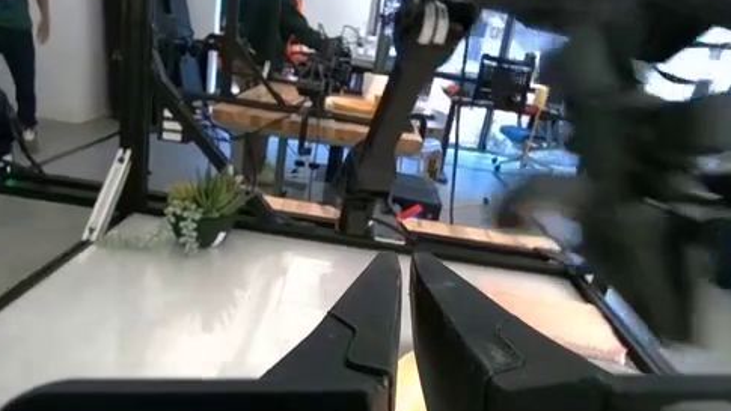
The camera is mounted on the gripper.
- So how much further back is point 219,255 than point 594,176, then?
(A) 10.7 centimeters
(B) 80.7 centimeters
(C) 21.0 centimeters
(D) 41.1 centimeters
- D
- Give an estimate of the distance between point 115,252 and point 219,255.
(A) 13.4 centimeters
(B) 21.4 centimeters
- A
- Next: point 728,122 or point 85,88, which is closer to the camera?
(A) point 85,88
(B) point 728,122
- B
